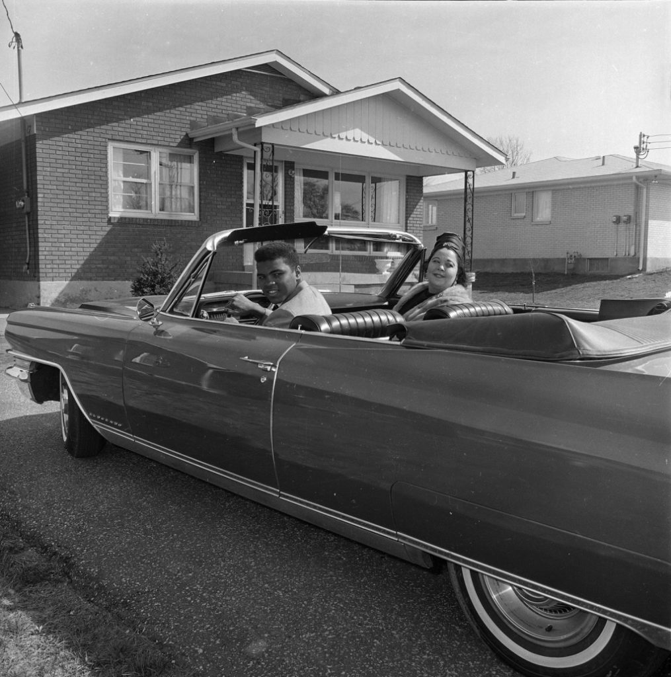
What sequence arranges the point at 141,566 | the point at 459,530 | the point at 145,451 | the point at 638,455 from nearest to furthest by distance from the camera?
the point at 638,455 < the point at 459,530 < the point at 141,566 < the point at 145,451

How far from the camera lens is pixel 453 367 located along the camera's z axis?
2156mm

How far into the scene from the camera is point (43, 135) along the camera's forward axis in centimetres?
1216

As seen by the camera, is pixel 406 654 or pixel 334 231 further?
pixel 334 231

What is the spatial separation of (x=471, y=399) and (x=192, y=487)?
7.35 feet

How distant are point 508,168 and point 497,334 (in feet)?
94.6

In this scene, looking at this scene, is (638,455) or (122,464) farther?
(122,464)

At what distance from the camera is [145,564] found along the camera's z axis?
116 inches

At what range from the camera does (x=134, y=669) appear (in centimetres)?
217

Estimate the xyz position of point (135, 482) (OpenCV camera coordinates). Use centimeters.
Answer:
(-112, 80, 395)

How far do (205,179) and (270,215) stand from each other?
1.86 metres

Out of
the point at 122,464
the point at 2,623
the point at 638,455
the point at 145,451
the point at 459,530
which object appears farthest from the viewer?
the point at 122,464

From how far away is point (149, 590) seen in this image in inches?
107

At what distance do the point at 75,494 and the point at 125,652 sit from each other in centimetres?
165

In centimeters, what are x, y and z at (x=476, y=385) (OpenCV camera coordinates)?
(41, 14, 206)

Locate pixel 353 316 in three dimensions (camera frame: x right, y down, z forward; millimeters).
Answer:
(74, -92, 2926)

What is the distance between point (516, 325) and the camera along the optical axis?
6.86 feet

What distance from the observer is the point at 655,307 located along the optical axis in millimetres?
3174

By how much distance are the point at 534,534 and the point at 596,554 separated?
0.17 metres

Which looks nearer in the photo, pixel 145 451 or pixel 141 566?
pixel 141 566

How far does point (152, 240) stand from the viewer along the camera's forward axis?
43.7 feet

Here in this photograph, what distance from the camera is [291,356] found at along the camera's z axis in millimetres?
2676

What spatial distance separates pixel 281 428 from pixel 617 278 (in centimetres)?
2112
